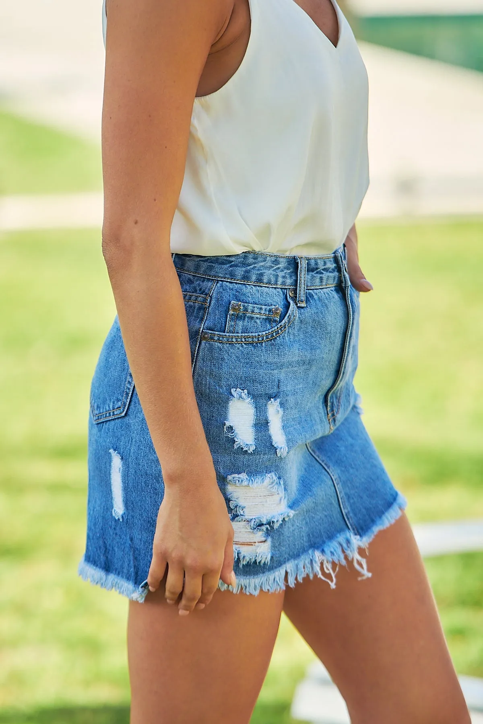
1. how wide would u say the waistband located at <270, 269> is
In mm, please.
36 mm
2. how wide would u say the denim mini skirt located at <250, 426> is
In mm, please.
436 mm
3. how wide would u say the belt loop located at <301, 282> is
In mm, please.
11 mm
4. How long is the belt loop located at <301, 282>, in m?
0.057 m
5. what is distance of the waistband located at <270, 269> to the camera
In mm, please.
1453 mm
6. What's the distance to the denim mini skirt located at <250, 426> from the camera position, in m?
1.440 m
